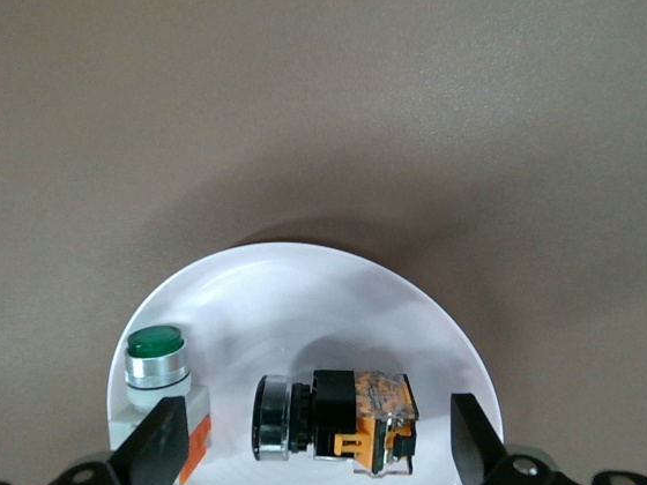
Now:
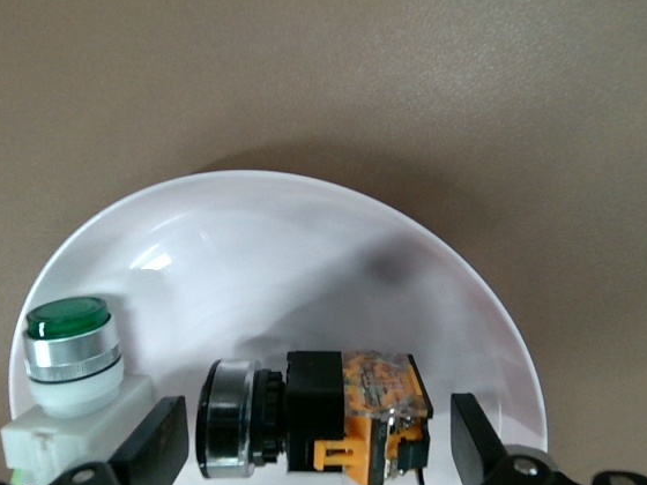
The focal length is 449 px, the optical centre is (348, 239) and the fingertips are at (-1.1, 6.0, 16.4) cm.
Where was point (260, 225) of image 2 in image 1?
[294, 277]
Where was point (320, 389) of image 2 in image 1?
[338, 398]
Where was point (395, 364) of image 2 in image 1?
[393, 381]
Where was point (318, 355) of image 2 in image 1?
[337, 373]
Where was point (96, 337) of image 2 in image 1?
[175, 357]
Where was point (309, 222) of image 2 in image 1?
[330, 276]
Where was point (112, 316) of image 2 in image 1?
[185, 341]
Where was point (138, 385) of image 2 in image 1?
[200, 392]
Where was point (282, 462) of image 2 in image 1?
[310, 450]
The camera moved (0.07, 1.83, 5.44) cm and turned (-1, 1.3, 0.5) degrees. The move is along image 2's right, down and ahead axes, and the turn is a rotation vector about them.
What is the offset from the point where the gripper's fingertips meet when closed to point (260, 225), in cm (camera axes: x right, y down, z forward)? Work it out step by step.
In image 1: (294, 277)
Lens distortion: small
Without the rotation = (294, 277) rotated by (1, -1.3, -0.5) degrees = (284, 270)
Parallax in y = 270 − 225 = 45 px
Pixels from centre = 270 − 239 = 31 px
Depth = (focal length × move down − pixels from centre × move ahead) ÷ parallax = (449 × 1.83 − 31 × 5.44) ÷ 45 = (821.67 − 168.64) ÷ 45 = 653.03 ÷ 45 = 14.5 cm
Right of the camera = (x − centre x) × depth ÷ focal length = (260 − 348) × 14.5 ÷ 449 = -2.8 cm
Down from the camera = (y − centre y) × depth ÷ focal length = (225 − 239) × 14.5 ÷ 449 = -0.5 cm
From the fingertips = (right, down, depth) − fingertips = (-2.8, -0.5, 14.5) − (-1.1, 6.0, 16.4) = (-1.7, -6.5, -1.9) cm
Between the fingers? no
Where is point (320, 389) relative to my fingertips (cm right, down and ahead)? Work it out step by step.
In image 1: (338, 398)
Lens distortion: small
Without the rotation = (338, 398) rotated by (1, -1.3, -0.5) degrees = (329, 389)
Parallax in x = 329 − 320 = 9 px, too small to triangulate
Estimated depth ≈ 13.1 cm
Right of the camera = (x − centre x) × depth ÷ focal length = (320 − 348) × 13.1 ÷ 449 = -0.8 cm
Down from the camera = (y − centre y) × depth ÷ focal length = (389 − 239) × 13.1 ÷ 449 = 4.4 cm
From the fingertips = (right, down, depth) − fingertips = (-0.8, 4.4, 13.1) − (-1.1, 6.0, 16.4) = (0.3, -1.6, -3.3) cm
Between the fingers? no
